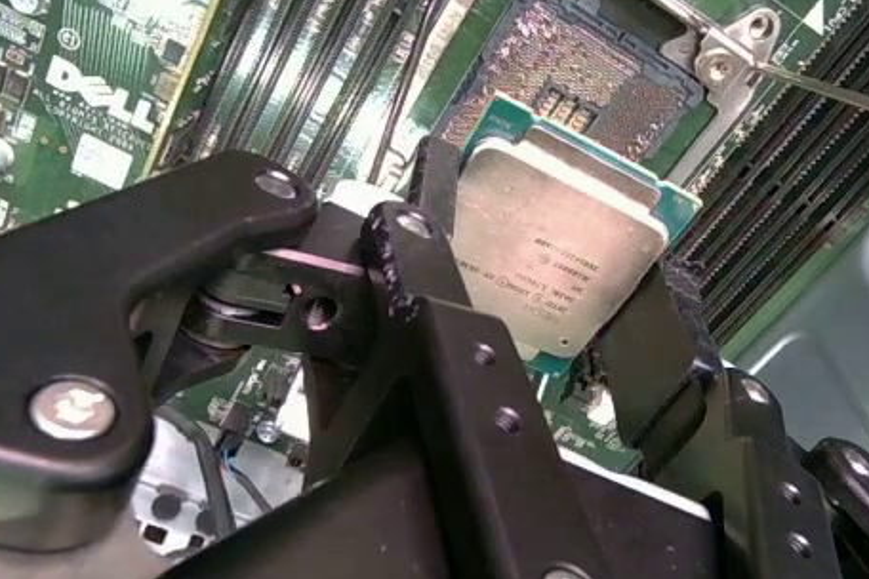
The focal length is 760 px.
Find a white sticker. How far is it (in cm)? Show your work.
Location: (100, 160)
Edges: (77, 152), (128, 172)
Size in the image = √((128 - 77)² + (172 - 152)²) = 55 px
Actual size ≈ 1.4 cm
Depth = focal length · actual size / size in the image = 760 · 1.4 / 55 = 19.3 cm
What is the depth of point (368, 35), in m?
0.176
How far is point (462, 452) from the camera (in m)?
0.072
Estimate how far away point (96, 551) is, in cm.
6.1
